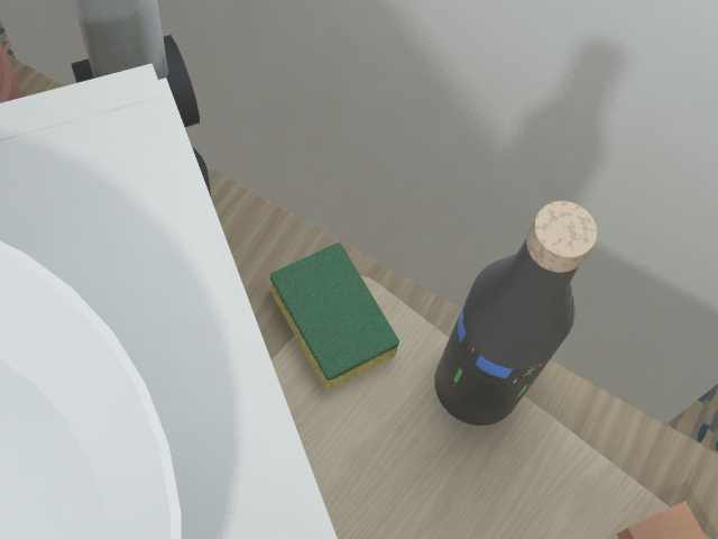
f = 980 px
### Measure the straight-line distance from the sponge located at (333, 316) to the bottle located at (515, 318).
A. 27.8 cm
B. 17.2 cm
B. 17.2 cm

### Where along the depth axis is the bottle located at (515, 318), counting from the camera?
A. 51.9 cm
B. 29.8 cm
A. 51.9 cm

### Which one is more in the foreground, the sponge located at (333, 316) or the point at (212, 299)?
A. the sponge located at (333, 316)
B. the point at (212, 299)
B. the point at (212, 299)

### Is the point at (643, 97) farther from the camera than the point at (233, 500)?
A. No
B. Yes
B. Yes

